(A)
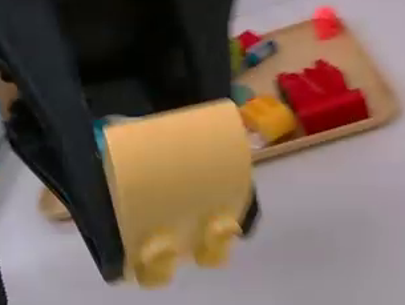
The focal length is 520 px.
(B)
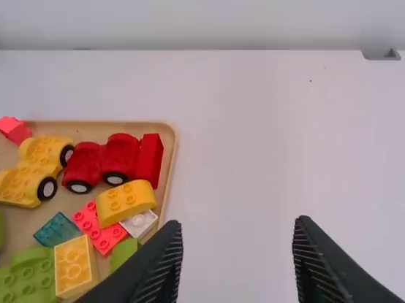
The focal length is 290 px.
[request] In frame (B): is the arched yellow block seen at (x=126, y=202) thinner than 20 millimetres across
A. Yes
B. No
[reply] B
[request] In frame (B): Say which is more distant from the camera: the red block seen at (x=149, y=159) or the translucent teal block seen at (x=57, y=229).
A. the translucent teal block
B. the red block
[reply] B
